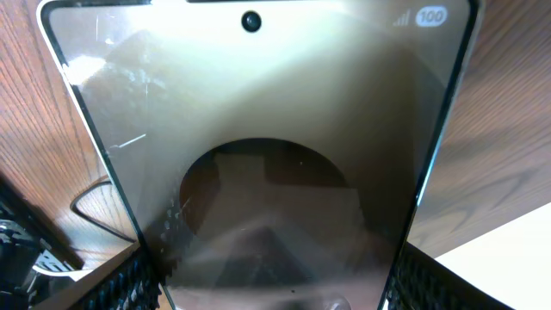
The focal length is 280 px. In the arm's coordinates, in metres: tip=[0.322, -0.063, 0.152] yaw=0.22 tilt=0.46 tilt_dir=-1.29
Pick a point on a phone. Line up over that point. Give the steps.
Phone: pixel (263, 106)
Where the gripper would land: (275, 254)
Error right in the image ≈ -0.002 m
Error up in the image ≈ 0.049 m
Image right, in the arm's axes = (cos(yaw), sin(yaw)) = (cos(0.22), sin(0.22)) = (0.976, 0.218)
Image up, in the arm's axes = (-sin(yaw), cos(yaw)) = (-0.218, 0.976)
Move = error right × image right + error up × image up = -0.002 × (0.976, 0.218) + 0.049 × (-0.218, 0.976) = (-0.013, 0.047) m
New position = tip + move = (0.322, -0.063) + (-0.013, 0.047) = (0.309, -0.016) m
Distance to move = √((-0.013)² + 0.047²) = 0.049 m
Lined up to begin with (within 0.02 m)? 0.049 ≥ 0.02, so no
